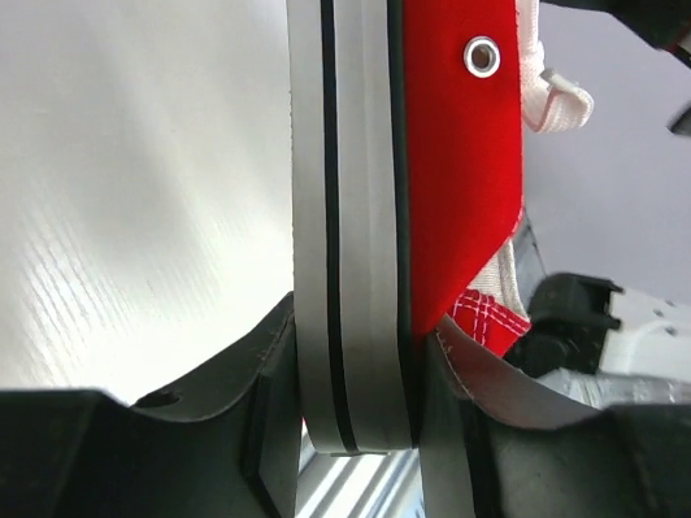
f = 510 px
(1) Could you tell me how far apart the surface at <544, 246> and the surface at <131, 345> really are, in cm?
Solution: about 67.1 cm
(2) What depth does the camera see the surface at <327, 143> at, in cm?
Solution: about 10.9 cm
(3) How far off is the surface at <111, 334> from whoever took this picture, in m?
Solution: about 0.253 m
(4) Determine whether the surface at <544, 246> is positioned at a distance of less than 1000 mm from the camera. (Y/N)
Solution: Y
